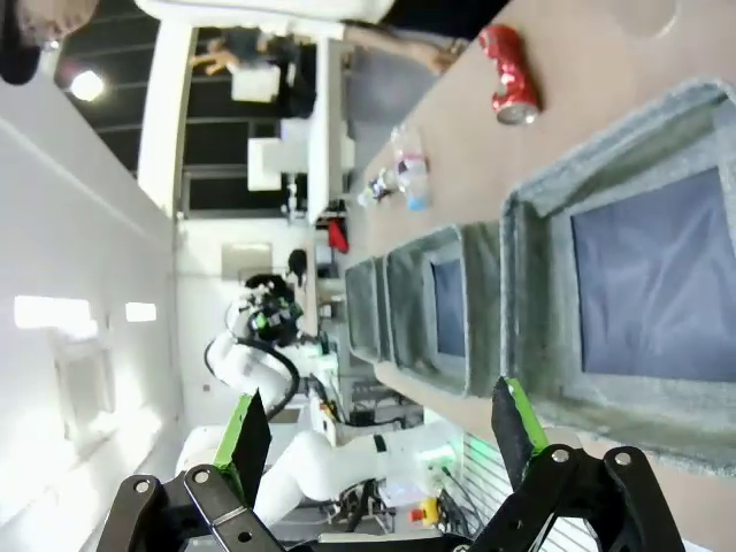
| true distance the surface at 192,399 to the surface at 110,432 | 2.42 metres |
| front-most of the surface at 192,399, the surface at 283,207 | the surface at 192,399 |
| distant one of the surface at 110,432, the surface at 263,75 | the surface at 263,75 |
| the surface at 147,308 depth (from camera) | 4.14 metres |
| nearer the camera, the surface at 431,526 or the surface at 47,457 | the surface at 431,526 |
